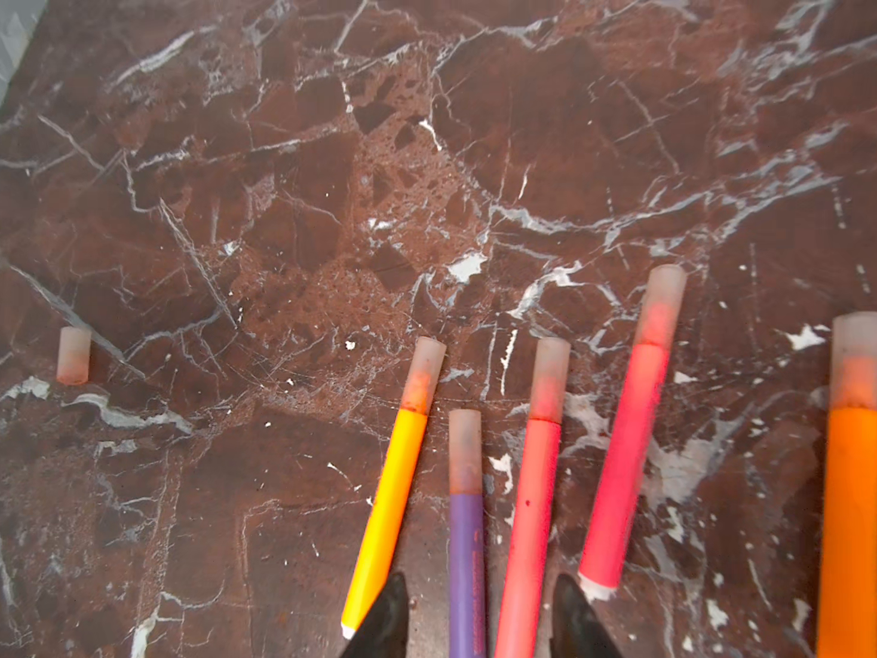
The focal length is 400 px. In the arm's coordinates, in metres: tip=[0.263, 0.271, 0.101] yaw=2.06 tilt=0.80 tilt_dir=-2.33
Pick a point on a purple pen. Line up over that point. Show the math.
Purple pen: pixel (467, 546)
Going straight down, the gripper lands at: (529, 546)
Error right in the image ~ -0.027 m
Error up in the image ~ -0.002 m
Image right, in the arm's axes = (cos(yaw), sin(yaw)) = (cos(2.06), sin(2.06)) = (-0.470, 0.883)
Image up, in the arm's axes = (-sin(yaw), cos(yaw)) = (-0.883, -0.470)
Move = error right * image right + error up * image up = -0.027 * (-0.470, 0.883) + (-0.002) * (-0.883, -0.470) = (0.014, -0.023) m
Goal = tip + move = (0.263, 0.271) + (0.014, -0.023) = (0.277, 0.248) m
Distance to move = sqrt(0.014**2 + (-0.023)**2) = 0.027 m
Lined up to begin with (within 0.02 m)? 0.027 >= 0.02, so no
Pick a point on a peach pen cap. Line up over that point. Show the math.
Peach pen cap: pixel (551, 367)
Going straight down, the gripper lands at: (529, 546)
Error right in the image ~ 0.013 m
Error up in the image ~ 0.071 m
Image right, in the arm's axes = (cos(yaw), sin(yaw)) = (cos(2.06), sin(2.06)) = (-0.470, 0.883)
Image up, in the arm's axes = (-sin(yaw), cos(yaw)) = (-0.883, -0.470)
Move = error right * image right + error up * image up = 0.013 * (-0.470, 0.883) + 0.071 * (-0.883, -0.470) = (-0.069, -0.022) m
Goal = tip + move = (0.263, 0.271) + (-0.069, -0.022) = (0.194, 0.249) m
Distance to move = sqrt((-0.069)**2 + (-0.022)**2) = 0.072 m
Lined up to begin with (within 0.02 m)? 0.072 >= 0.02, so no
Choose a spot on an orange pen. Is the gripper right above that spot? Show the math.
Orange pen: pixel (845, 623)
Going straight down, the gripper lands at: (529, 546)
Error right in the image ~ 0.106 m
Error up in the image ~ -0.020 m
Image right, in the arm's axes = (cos(yaw), sin(yaw)) = (cos(2.06), sin(2.06)) = (-0.470, 0.883)
Image up, in the arm's axes = (-sin(yaw), cos(yaw)) = (-0.883, -0.470)
Move = error right * image right + error up * image up = 0.106 * (-0.470, 0.883) + (-0.020) * (-0.883, -0.470) = (-0.032, 0.103) m
Goal = tip + move = (0.263, 0.271) + (-0.032, 0.103) = (0.231, 0.374) m
Distance to move = sqrt((-0.032)**2 + 0.103**2) = 0.108 m
Lined up (within 0.02 m)? 0.108 >= 0.02, so no
